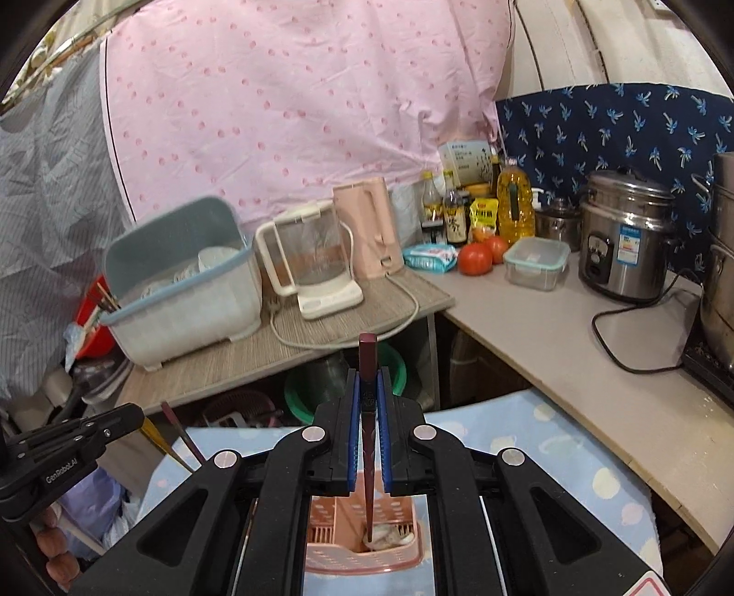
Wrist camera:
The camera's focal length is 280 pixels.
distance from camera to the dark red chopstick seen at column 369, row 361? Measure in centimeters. About 11.3 cm.
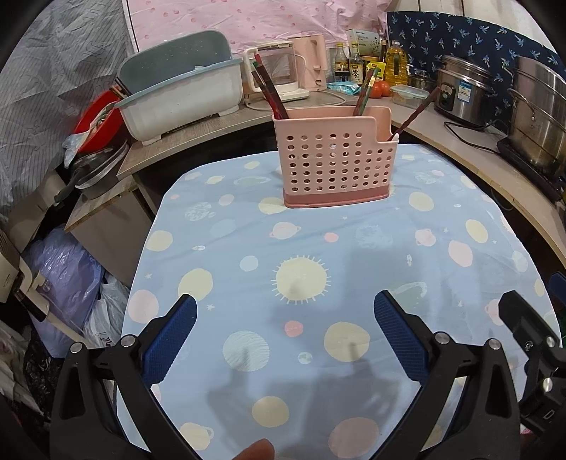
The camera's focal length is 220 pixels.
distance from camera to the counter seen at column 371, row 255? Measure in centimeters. About 26.7 cm.
